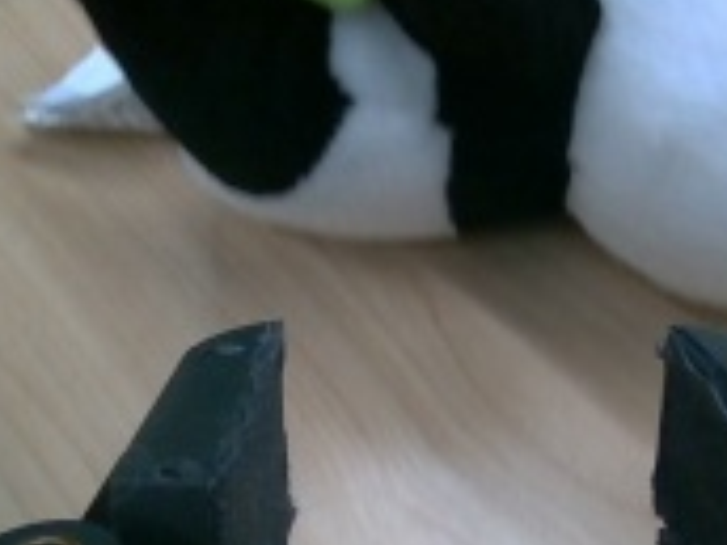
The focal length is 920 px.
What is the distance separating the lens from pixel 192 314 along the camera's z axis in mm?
254

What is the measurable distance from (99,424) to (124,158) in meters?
0.10

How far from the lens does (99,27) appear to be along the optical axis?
0.674 feet

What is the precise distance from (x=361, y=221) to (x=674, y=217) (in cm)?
7.2

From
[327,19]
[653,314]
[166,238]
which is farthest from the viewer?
[166,238]

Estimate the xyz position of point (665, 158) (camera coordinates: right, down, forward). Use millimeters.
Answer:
(62, -23, 187)

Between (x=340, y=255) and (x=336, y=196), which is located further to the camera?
(x=340, y=255)

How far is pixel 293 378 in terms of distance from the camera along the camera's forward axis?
0.780 ft

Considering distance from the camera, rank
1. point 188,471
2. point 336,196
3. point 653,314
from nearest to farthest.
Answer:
1. point 188,471
2. point 336,196
3. point 653,314

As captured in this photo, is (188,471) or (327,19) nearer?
(188,471)

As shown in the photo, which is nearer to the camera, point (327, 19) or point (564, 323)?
point (327, 19)

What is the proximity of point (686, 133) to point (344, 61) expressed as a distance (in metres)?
0.07

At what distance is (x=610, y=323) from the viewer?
239 mm

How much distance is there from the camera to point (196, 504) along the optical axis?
0.232 feet

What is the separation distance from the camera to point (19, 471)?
22.8 centimetres

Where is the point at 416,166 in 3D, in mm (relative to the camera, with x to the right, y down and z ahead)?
(12, -23, 206)

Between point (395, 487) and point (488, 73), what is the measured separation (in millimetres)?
97

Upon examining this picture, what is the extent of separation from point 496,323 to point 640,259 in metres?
0.04

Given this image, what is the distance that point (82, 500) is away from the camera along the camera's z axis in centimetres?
22.1

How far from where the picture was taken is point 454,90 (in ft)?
0.64

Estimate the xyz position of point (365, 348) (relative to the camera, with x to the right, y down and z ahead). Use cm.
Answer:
(0.1, 2.0, 24.1)

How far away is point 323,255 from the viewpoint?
0.26 meters

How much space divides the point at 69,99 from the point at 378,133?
0.14 m
